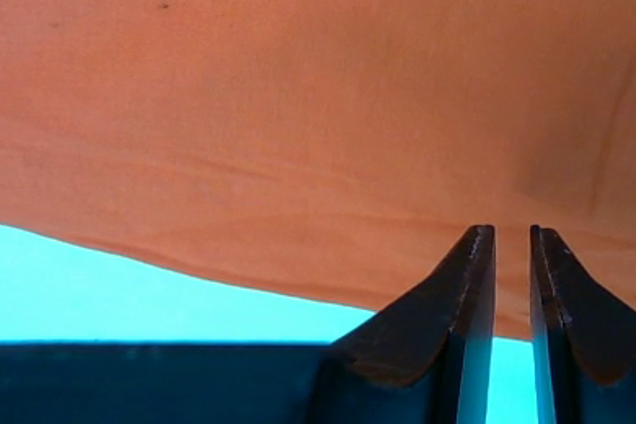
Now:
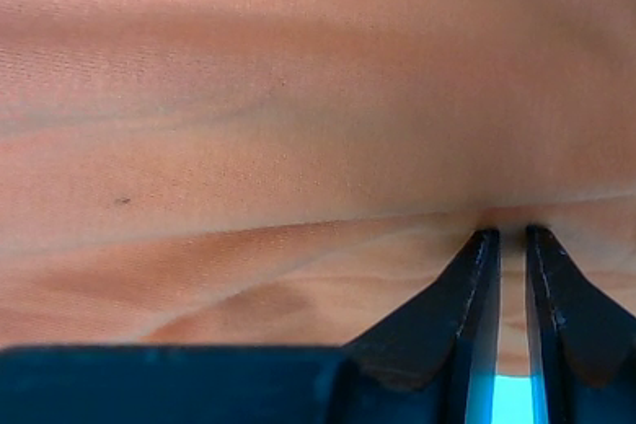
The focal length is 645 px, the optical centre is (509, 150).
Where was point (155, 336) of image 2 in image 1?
[180, 269]
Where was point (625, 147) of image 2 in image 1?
[564, 100]
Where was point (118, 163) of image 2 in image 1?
[146, 103]
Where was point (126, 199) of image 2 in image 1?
[152, 134]
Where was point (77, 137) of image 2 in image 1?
[117, 80]
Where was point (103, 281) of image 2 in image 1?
[138, 212]
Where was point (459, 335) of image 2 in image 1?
on the gripper
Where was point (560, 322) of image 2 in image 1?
on the gripper
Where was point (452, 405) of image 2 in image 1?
on the gripper
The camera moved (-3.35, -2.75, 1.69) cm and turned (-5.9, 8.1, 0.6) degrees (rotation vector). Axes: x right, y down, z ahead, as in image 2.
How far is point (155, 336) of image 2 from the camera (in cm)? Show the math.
In image 1: (180, 269)
Lens distortion: small
Corrected for the turn = (180, 269) rotated by (5.9, -8.1, -0.6) degrees = (62, 213)
Disparity in y = 213 - 336 = -123 px
Pixels from centre = 213 - 150 = 63 px
Depth = (focal length * move down - pixels from centre * move ahead) / disparity = (645 * (-2.75) - 63 * 1.69) / (-123) = (-1773.75 - 106.47) / (-123) = -1880.22 / (-123) = 15.3 cm
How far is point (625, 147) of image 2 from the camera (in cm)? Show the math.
In image 1: (564, 100)
Lens distortion: small
Corrected for the turn = (564, 100) rotated by (5.9, -8.1, -0.6) degrees = (472, 32)
Disparity in x = 472 - 625 = -153 px
Pixels from centre = 472 - 509 = -37 px
Depth = (focal length * move right - pixels from centre * move ahead) / disparity = (645 * (-3.35) - (-37) * 1.69) / (-153) = (-2160.75 - (-62.53)) / (-153) = -2098.22 / (-153) = 13.7 cm
